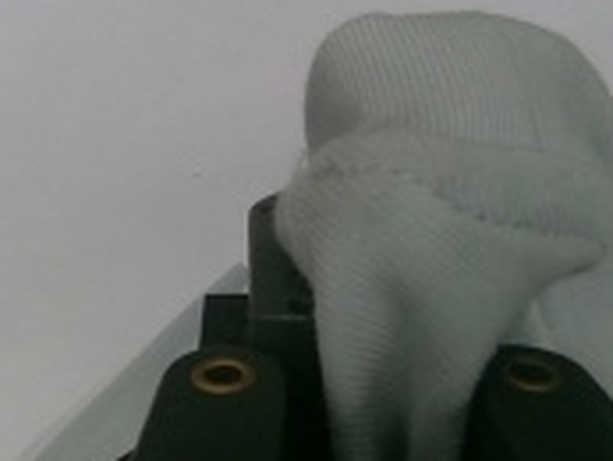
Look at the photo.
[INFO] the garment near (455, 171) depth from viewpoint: 3.3 in
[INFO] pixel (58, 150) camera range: 13.4 in
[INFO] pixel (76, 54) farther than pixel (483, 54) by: 10.1 in
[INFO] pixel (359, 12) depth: 14.1 in
